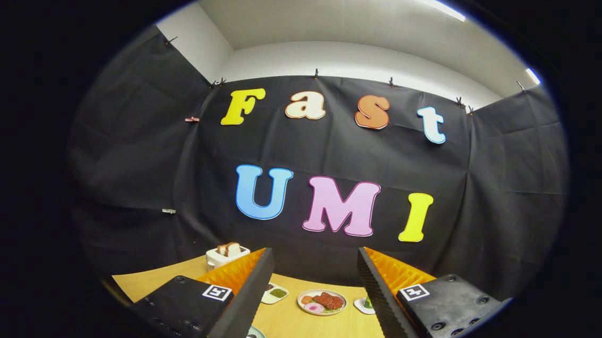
In camera coordinates, the green dab @ (366, 304) has a depth of 0.424 metres.
Point (328, 127) is more remote from the camera than the white toaster @ (221, 260) by 0.281 metres.
Point (227, 215) appears at a camera distance of 0.917 metres.
Along the camera's viewing axis, point (280, 182) is 0.865 metres out.
